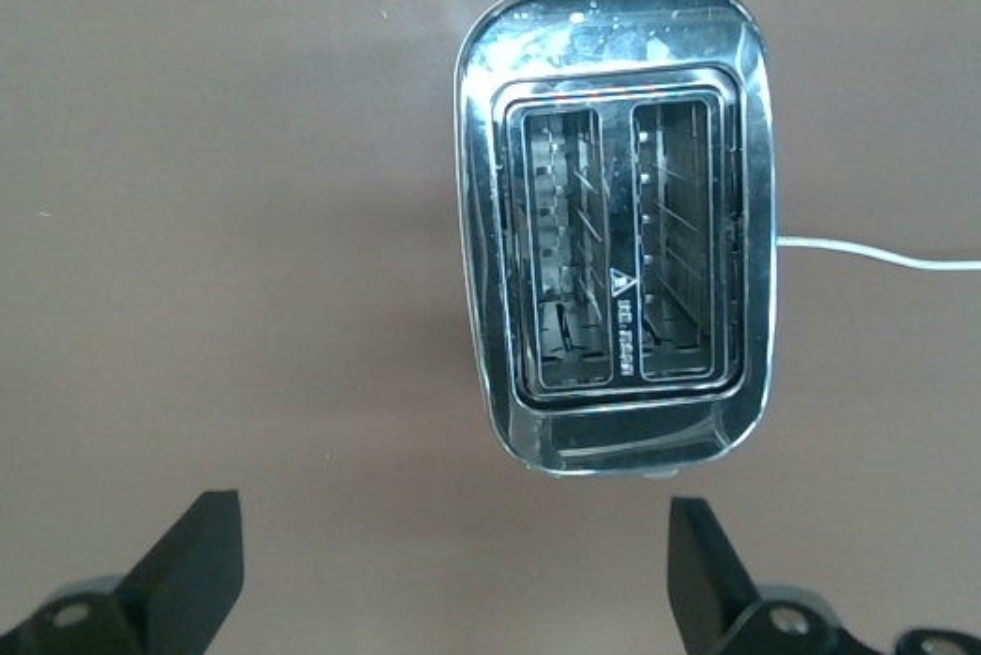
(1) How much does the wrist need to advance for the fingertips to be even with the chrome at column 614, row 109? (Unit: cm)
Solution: Still 19.6 cm.
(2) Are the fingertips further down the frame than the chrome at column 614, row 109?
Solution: Yes.
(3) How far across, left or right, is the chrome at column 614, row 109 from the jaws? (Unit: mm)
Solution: It's 63 mm right.
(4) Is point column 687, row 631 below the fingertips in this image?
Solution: Yes.
